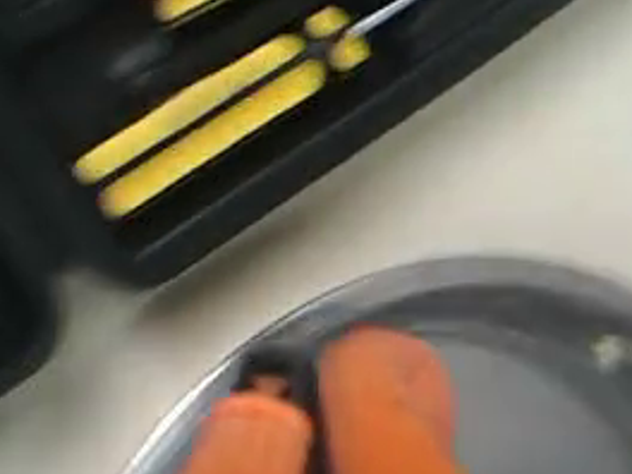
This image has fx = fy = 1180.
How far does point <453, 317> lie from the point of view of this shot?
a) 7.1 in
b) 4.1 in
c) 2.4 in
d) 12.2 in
d)

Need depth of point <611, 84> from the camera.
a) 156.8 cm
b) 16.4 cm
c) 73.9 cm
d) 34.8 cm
d)

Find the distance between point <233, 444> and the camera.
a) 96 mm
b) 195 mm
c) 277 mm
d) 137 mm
a)

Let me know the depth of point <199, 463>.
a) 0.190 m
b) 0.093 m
b)

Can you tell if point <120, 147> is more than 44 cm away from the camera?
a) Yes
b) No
b)

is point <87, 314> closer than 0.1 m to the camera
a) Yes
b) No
b)

